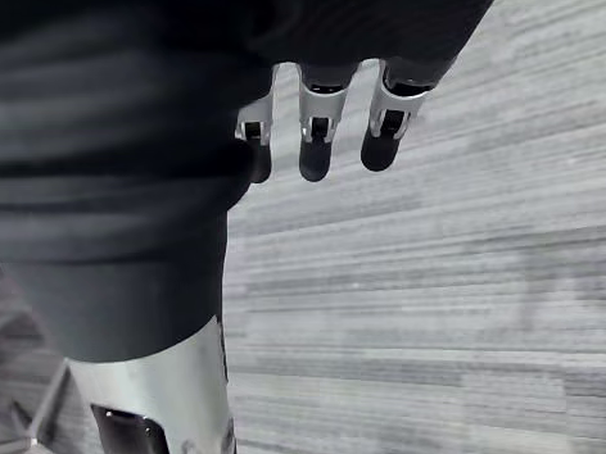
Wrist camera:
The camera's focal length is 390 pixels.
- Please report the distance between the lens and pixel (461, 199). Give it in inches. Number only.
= 23.4
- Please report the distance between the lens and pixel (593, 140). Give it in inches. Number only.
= 21.5
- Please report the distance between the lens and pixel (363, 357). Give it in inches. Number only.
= 23.8
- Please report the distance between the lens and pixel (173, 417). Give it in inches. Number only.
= 2.4
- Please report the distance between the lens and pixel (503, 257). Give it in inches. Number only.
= 21.9
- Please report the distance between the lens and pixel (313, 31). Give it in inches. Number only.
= 2.5
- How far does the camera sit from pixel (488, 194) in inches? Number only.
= 22.9
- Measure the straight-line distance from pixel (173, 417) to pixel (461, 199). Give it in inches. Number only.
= 23.4
